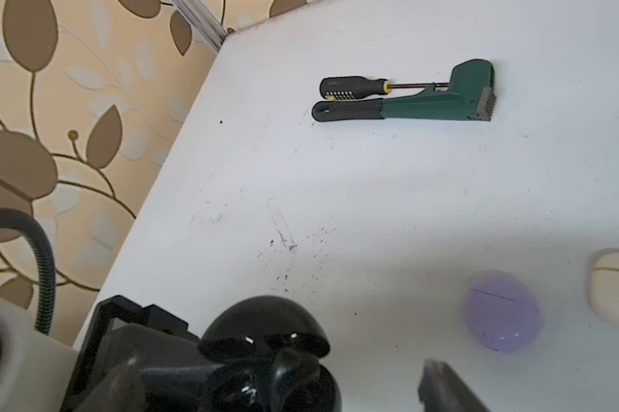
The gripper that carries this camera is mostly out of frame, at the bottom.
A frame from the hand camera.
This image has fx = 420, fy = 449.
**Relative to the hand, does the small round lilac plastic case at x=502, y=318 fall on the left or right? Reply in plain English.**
My answer: right.

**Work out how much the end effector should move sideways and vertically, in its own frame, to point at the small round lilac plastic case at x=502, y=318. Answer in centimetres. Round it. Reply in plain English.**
You'd move 16 centimetres to the right and 15 centimetres down.

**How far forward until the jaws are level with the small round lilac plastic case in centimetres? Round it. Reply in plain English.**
Around 16 centimetres to go.

